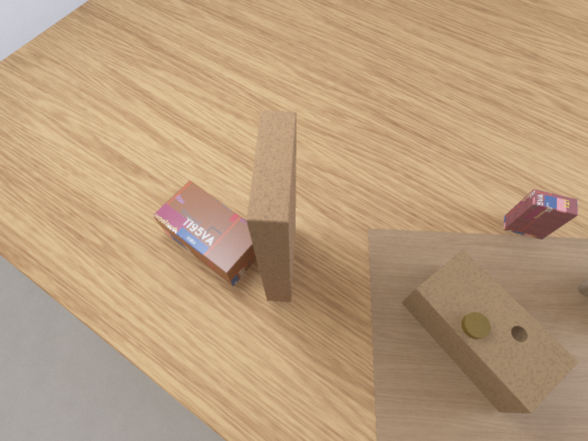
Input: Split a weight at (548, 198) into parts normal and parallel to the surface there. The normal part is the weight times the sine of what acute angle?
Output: About 90°
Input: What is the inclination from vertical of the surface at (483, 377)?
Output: About 0°
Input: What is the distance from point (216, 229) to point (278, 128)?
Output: About 18.4 cm
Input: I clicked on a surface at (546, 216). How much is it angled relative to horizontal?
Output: About 90°
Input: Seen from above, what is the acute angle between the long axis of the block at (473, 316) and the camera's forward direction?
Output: About 37°
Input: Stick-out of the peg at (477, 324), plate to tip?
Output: About 0.8 cm
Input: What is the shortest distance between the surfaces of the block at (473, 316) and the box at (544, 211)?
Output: About 9.9 cm
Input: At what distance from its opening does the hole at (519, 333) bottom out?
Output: About 1.1 cm
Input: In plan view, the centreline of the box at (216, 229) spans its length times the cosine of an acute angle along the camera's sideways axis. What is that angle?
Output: About 38°
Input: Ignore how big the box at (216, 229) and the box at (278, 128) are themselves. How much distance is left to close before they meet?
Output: About 0.8 cm
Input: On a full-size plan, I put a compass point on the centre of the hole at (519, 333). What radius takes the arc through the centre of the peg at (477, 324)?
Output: About 4.4 cm
